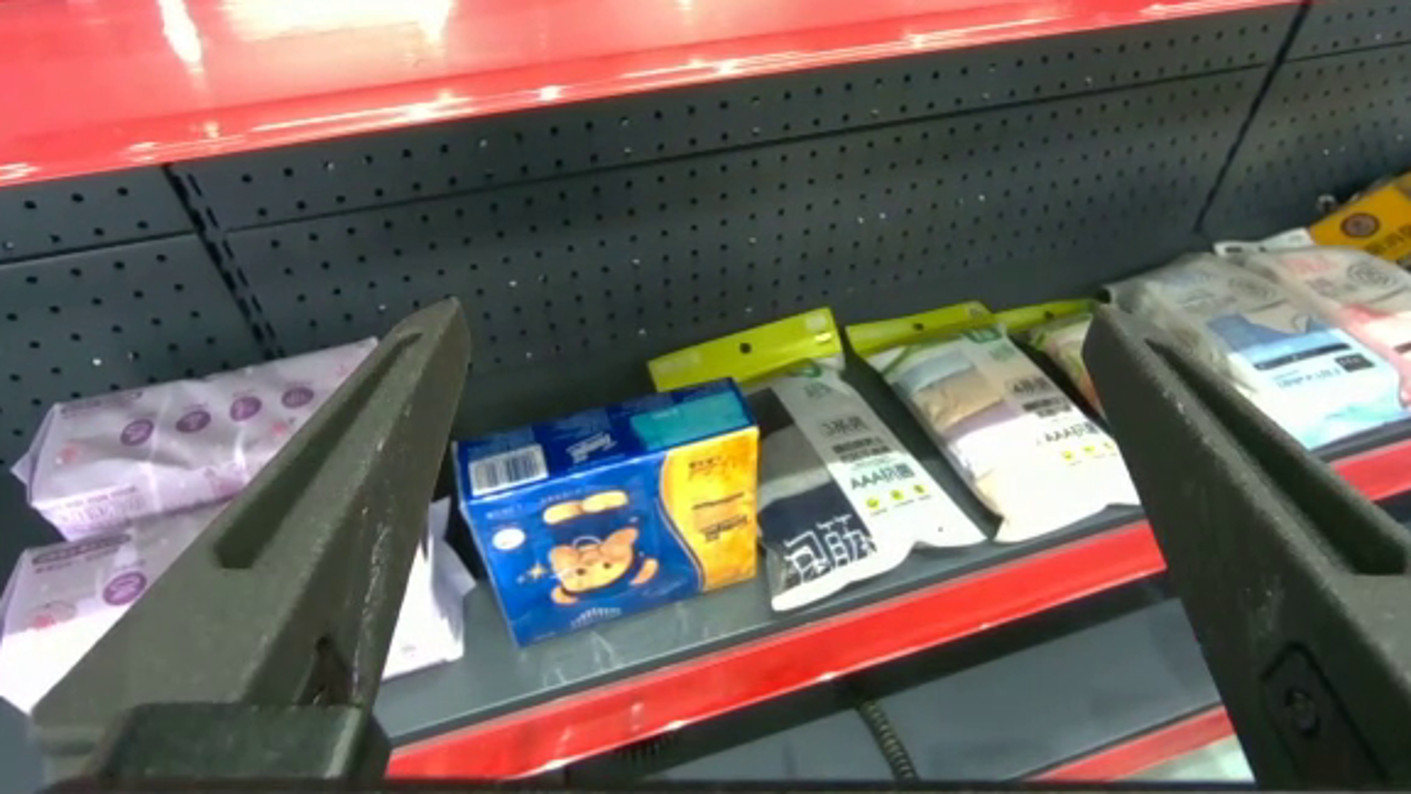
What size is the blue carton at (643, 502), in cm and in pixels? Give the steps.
Real span ≈ 15.9 cm
Edges: (478, 548), (759, 471)
Apparent span = √((759 - 478)² + (548 - 471)²) = 291 px
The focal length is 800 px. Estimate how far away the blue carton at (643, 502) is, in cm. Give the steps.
Depth = focal length · real span / apparent span = 800 · 15.9 / 291 = 43.7 cm
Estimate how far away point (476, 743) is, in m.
0.477
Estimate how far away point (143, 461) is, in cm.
51.9
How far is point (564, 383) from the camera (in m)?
0.666
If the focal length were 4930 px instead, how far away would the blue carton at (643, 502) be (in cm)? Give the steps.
Depth = focal length · real span / apparent span = 4930 · 15.9 / 291 = 269.4 cm
